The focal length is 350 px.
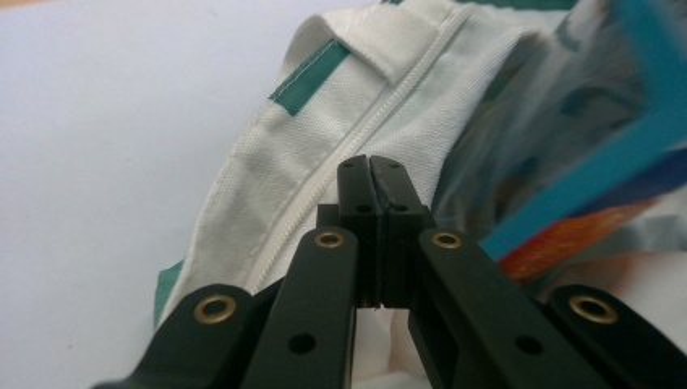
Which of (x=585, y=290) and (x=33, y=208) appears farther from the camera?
(x=33, y=208)

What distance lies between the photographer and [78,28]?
0.795 ft

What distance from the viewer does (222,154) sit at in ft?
0.676

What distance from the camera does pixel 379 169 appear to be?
0.110 meters

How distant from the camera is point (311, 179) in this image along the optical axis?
0.137 metres

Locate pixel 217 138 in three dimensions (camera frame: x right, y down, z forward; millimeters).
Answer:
(-76, -34, 211)

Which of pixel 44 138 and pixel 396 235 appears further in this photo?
pixel 44 138

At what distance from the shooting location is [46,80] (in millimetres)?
213

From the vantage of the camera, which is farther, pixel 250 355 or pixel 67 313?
pixel 67 313

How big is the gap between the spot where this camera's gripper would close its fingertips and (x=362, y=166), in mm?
8

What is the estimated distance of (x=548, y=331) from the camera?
53mm

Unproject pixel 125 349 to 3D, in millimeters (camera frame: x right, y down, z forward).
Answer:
(-91, 65, 146)

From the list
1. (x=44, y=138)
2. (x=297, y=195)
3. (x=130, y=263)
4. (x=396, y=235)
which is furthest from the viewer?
(x=44, y=138)

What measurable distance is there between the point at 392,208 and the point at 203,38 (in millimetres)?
238

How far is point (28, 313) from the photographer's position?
5.77 inches

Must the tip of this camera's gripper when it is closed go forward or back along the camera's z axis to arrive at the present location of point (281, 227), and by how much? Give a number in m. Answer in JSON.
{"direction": "forward", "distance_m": 0.027}

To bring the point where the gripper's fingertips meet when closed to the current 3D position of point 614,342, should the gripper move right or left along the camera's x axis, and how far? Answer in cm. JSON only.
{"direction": "right", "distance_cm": 3.6}

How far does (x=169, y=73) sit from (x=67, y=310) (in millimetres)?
155

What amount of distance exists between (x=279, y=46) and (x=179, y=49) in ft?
0.233

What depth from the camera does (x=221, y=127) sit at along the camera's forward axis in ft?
0.710

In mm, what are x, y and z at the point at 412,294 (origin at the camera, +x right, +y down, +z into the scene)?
(17, 24, 85)

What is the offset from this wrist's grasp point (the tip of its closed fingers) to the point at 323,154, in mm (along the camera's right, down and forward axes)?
(-13, -11, 29)

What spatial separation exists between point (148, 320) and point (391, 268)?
0.123 meters

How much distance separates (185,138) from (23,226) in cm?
8.6

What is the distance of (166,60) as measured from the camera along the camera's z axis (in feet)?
0.784

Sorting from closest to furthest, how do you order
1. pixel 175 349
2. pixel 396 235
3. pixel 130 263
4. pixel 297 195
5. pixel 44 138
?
pixel 175 349 → pixel 396 235 → pixel 297 195 → pixel 130 263 → pixel 44 138

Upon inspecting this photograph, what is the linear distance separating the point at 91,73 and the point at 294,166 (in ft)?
0.590
